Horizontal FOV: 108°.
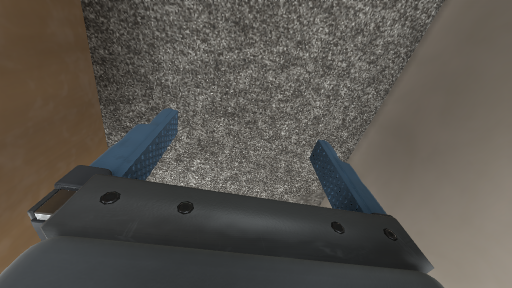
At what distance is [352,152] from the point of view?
5.086ft

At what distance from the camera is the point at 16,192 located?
27.2cm

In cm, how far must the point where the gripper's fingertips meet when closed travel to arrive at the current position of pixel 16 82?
32.9

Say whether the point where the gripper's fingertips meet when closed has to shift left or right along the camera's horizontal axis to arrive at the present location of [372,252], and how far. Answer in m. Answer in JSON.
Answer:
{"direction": "right", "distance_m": 0.042}

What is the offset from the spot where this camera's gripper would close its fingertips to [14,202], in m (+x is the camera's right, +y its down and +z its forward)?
(-0.342, 0.091, 0.119)

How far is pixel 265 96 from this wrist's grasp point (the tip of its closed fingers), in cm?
117.2

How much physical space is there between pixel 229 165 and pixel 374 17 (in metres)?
1.36

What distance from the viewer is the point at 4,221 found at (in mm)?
263

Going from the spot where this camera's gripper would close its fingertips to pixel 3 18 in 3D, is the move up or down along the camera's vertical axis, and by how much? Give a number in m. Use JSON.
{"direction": "up", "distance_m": 0.141}

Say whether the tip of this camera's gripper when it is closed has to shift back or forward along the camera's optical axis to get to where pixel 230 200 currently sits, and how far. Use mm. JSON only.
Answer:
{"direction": "back", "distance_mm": 90}

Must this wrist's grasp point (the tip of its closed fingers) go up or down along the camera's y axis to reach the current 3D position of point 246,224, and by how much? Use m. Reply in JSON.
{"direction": "down", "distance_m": 0.031}

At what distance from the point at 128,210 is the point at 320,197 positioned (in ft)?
6.39

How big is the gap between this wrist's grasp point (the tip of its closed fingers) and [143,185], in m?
0.10

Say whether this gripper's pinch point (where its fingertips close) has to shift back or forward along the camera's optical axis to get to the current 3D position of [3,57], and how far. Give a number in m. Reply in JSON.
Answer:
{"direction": "forward", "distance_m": 0.075}

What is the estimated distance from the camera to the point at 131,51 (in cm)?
110.8

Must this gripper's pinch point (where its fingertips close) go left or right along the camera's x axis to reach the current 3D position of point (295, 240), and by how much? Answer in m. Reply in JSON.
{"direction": "right", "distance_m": 0.017}

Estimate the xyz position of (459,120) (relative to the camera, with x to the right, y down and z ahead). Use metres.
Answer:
(0.937, -0.108, 0.869)

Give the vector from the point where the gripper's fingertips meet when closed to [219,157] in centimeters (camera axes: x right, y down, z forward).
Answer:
(-29.0, 11.6, 137.4)

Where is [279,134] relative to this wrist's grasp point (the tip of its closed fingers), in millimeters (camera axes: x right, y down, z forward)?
(184, -66, 1285)

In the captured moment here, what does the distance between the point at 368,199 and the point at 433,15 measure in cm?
155.7
